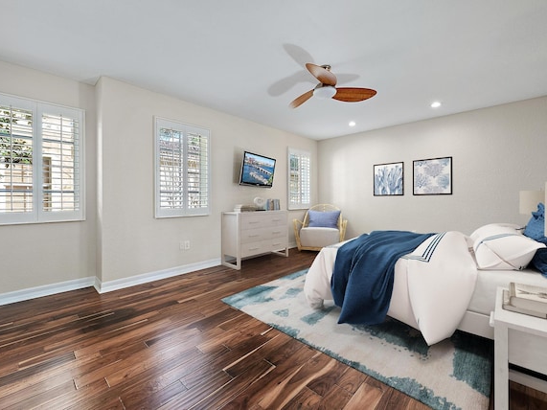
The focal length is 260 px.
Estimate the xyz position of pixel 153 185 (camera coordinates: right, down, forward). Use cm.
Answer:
(-168, -27, 353)

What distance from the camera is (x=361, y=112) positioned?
4468mm

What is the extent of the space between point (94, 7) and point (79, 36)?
53 centimetres

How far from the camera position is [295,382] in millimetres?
1587

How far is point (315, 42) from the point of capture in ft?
8.07

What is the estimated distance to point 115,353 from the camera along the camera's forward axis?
6.03 feet

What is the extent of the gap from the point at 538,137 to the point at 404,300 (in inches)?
153

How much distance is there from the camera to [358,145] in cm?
580

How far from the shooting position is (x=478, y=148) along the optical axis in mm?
4413

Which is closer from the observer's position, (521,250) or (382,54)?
(521,250)

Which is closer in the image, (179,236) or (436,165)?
(179,236)

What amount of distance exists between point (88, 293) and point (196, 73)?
2.93 m

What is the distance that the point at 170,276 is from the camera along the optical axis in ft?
12.0

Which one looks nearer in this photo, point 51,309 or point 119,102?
point 51,309

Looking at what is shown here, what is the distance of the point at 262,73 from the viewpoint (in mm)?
3043

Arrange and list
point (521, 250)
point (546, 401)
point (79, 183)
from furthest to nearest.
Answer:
1. point (79, 183)
2. point (521, 250)
3. point (546, 401)

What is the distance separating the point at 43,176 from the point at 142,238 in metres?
1.29

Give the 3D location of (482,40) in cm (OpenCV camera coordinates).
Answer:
(195, -154, 250)

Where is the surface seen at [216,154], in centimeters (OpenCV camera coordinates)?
(-97, -84, 429)

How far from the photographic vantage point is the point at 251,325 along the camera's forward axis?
2.28 metres

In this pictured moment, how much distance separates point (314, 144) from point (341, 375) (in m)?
5.50

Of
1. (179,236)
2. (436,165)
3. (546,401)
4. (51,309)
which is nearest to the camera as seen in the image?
(546,401)

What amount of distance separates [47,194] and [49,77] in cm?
138
